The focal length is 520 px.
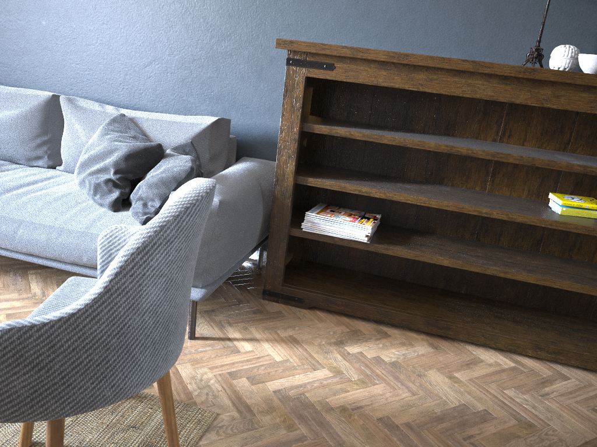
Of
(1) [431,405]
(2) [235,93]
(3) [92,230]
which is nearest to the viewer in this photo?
(1) [431,405]

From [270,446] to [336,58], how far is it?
1450mm

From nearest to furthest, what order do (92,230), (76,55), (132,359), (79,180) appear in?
(132,359), (92,230), (79,180), (76,55)

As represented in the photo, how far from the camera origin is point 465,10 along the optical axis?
2268 millimetres

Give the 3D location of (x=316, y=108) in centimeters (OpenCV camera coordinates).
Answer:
(9, -60, 252)

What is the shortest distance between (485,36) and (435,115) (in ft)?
1.29

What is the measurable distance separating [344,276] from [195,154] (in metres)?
0.94

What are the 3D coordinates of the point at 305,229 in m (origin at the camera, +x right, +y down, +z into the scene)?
(0.03, -0.01, 2.33)

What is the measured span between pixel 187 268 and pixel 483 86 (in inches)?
54.1

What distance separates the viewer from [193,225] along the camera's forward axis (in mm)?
1123

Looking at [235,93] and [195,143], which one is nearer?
[195,143]

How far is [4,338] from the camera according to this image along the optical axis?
958 millimetres

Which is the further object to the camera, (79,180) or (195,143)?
(195,143)

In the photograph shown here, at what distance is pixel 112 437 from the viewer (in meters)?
1.50

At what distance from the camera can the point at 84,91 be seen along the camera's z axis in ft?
9.43

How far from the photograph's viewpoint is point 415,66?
1.99 m

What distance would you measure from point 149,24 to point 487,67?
1720 mm

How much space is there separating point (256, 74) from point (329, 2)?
0.48m

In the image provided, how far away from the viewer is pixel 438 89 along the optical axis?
199cm

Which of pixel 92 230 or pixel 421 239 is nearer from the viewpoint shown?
pixel 92 230

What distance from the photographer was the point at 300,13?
2456 mm

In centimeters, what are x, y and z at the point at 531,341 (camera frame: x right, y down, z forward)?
(99, 46, 218)

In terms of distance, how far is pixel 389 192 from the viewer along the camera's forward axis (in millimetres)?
2187
